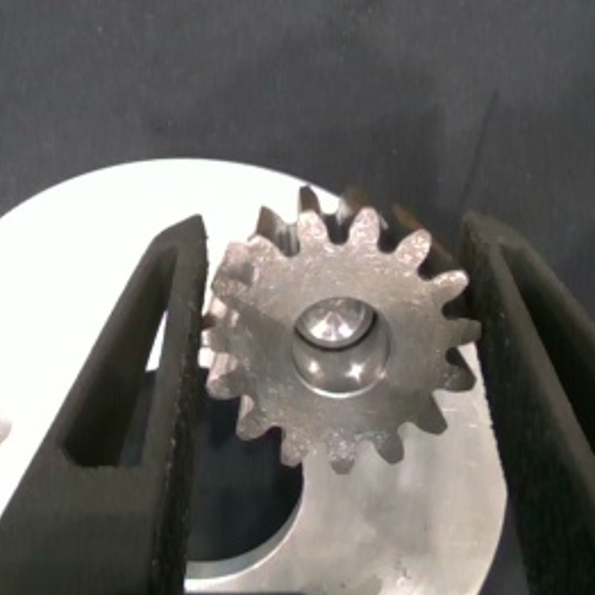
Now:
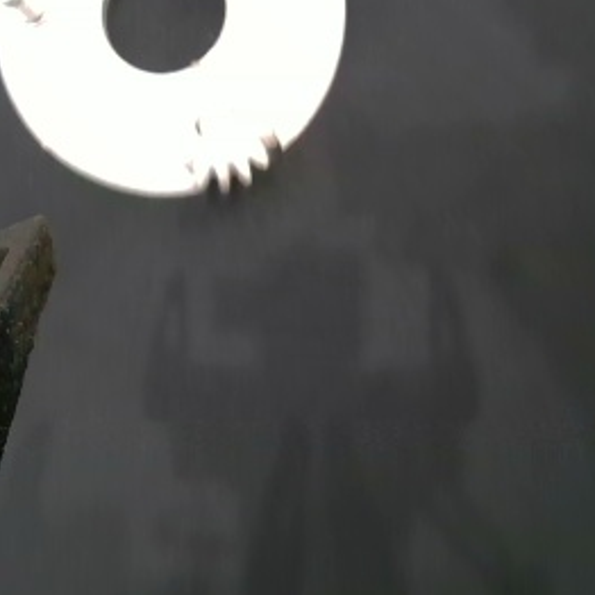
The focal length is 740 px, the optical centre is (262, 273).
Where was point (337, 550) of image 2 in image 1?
out of view
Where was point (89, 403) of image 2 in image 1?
out of view
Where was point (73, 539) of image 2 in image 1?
out of view
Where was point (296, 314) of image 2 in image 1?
out of view
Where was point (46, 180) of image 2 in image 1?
out of view
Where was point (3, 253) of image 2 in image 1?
on the gripper
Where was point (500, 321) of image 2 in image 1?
out of view
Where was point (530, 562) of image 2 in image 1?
out of view
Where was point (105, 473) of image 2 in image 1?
out of view
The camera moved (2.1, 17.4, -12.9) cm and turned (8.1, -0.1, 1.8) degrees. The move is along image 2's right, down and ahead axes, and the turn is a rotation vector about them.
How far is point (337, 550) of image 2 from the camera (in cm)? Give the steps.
Match in image 1: out of view, so can't triangulate
Depth ~ 29.2 cm
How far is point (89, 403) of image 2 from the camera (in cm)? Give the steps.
Match in image 1: out of view, so can't triangulate
Depth ~ 29.9 cm
